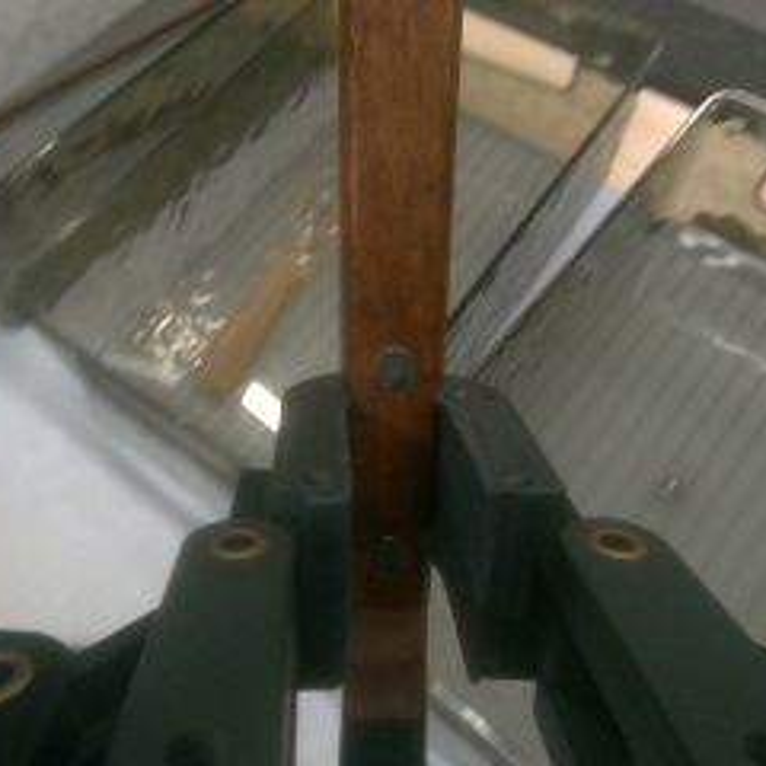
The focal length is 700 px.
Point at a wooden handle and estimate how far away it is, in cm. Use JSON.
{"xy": [237, 343], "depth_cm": 33.1}
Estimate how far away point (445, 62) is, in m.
0.077
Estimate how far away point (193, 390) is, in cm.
32.4
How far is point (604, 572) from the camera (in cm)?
6.4
